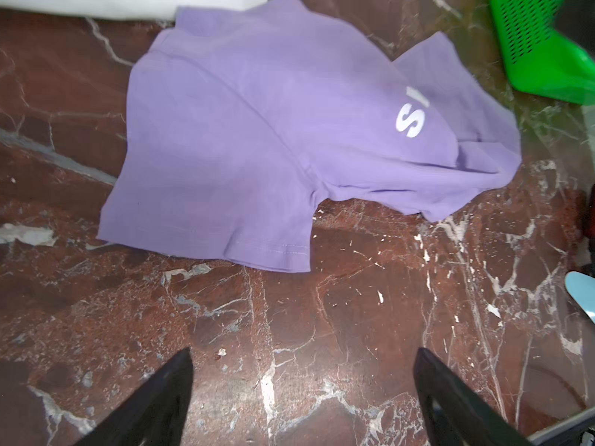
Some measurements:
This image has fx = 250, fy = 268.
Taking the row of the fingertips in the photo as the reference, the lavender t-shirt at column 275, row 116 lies above it.
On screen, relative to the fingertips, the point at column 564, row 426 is lower.
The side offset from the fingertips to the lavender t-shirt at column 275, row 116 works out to 2.2 centimetres left.
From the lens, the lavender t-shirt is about 22.7 centimetres away.
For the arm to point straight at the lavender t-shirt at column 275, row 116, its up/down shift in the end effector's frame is 6.5 centimetres up.
